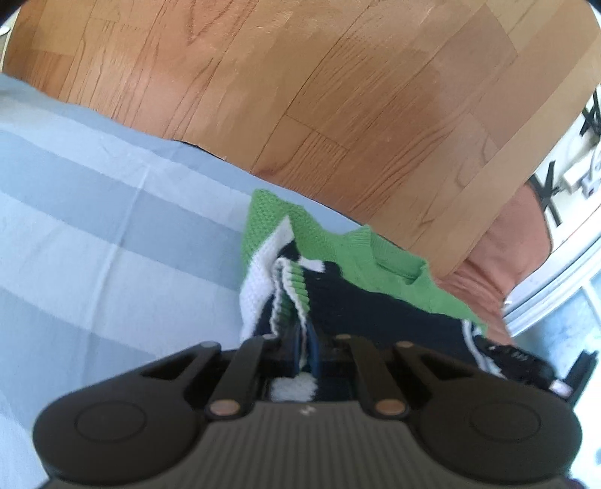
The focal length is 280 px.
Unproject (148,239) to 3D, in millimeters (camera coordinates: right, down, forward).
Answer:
(-105, -14, 161)

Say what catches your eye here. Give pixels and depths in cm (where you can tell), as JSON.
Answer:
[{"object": "blue striped sheet", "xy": [94, 225], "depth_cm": 13.9}, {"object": "wooden floor", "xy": [338, 94], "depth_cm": 25.7}, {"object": "small knit sweater", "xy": [379, 285]}]

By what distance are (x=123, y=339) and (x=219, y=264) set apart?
87 mm

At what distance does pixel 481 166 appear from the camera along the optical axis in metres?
0.324

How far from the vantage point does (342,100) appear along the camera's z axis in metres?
0.262

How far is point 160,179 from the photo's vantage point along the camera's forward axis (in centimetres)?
20.1

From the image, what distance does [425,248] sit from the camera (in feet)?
1.344

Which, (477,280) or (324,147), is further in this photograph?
(477,280)

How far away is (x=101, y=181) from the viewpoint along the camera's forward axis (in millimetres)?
159

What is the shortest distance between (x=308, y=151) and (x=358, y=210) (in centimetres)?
10.8

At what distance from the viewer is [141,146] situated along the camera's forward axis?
21.1 cm

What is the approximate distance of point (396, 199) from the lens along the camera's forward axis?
0.357 m

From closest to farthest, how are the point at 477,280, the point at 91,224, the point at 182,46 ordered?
the point at 91,224 → the point at 182,46 → the point at 477,280

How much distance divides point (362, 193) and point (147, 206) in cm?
25.8

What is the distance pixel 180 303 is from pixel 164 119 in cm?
22.1

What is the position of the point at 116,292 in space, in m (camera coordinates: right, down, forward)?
(-0.106, 0.017, 0.127)

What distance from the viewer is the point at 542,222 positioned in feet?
1.369

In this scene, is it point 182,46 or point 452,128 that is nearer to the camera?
point 182,46
